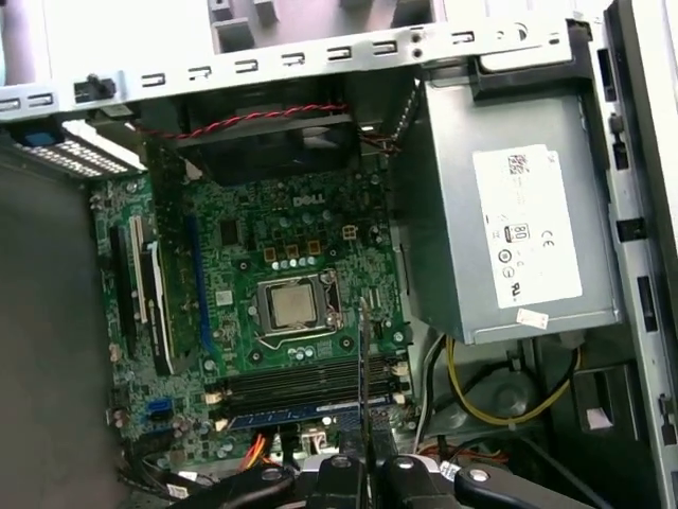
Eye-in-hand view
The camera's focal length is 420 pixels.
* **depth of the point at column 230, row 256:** 34.8 cm
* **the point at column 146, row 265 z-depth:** 27.9 cm
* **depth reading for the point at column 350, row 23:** 36.7 cm
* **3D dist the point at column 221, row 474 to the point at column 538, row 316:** 27.4 cm
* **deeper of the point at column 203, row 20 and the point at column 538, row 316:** the point at column 203, row 20
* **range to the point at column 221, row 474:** 33.7 cm
